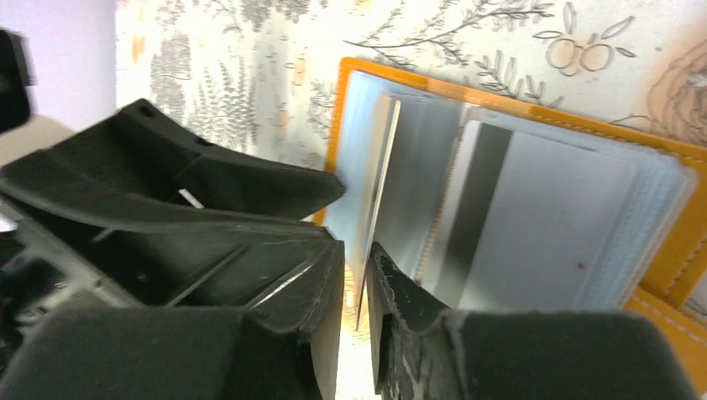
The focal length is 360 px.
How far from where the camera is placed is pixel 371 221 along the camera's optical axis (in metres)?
0.17

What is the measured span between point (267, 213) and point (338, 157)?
1.98 inches

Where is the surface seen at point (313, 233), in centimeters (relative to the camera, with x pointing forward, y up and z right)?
(14.7, -1.2, -1.8)

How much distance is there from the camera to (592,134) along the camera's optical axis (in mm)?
111

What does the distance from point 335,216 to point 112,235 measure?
10.3 cm

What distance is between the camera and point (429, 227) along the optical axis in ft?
0.52

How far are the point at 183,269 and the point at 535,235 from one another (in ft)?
0.47

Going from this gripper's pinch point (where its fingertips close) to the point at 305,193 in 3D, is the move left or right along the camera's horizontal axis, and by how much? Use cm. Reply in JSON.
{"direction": "left", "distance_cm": 2.6}

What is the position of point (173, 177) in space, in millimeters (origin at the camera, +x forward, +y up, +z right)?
(195, 14, -100)

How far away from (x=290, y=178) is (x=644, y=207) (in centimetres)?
14.5

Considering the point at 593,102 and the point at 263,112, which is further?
the point at 263,112

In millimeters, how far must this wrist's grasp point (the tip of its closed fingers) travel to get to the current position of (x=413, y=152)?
49

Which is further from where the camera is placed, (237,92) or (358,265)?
(237,92)

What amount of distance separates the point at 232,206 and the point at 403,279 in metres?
0.13

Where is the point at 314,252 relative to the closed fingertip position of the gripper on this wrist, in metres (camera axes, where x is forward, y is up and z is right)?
(0.001, -0.002, -0.017)

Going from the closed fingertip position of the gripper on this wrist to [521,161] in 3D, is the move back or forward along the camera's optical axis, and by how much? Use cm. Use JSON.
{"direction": "back", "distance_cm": 2.8}

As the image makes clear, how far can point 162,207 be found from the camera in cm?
14.5

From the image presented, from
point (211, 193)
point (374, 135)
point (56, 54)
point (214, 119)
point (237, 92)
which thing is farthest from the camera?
point (56, 54)

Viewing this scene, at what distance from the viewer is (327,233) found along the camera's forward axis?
14.9cm

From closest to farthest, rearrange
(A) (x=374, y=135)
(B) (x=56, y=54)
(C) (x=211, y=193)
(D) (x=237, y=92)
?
(A) (x=374, y=135) → (C) (x=211, y=193) → (D) (x=237, y=92) → (B) (x=56, y=54)

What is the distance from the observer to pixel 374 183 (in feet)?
0.56

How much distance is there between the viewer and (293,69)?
8.93 inches

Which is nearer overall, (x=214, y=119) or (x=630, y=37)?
(x=630, y=37)

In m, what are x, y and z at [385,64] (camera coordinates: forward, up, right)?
(0.172, 0.067, 0.014)

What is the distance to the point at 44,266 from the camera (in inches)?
6.65

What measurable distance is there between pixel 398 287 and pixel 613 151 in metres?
0.07

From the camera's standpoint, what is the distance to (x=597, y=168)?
0.10m
